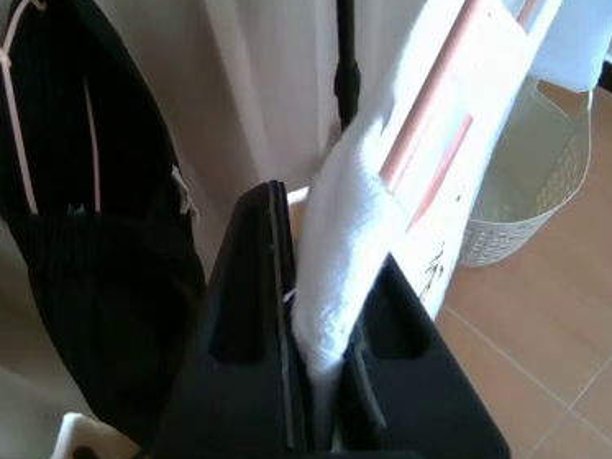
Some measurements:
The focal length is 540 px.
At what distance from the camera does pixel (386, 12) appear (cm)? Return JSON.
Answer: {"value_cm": 103.8}
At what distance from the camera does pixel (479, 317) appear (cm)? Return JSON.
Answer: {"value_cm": 135.8}
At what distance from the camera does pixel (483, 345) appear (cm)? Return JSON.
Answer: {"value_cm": 132.5}
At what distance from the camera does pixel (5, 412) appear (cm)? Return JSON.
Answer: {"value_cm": 101.3}
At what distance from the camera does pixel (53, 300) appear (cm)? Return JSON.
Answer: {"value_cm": 30.9}
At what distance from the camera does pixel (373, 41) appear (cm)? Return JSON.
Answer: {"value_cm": 108.0}
